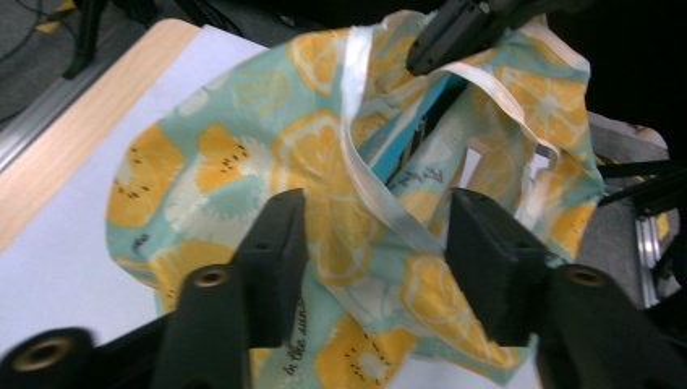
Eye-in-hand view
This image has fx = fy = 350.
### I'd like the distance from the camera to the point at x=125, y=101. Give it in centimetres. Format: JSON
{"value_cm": 40.4}

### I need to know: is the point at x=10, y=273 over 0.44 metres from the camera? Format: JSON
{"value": false}

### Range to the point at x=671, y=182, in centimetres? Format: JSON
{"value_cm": 124.3}

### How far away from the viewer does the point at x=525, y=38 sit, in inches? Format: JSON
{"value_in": 6.0}

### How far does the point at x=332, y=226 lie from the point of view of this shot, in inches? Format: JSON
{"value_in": 4.8}

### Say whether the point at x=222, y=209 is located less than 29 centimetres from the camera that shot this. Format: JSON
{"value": true}

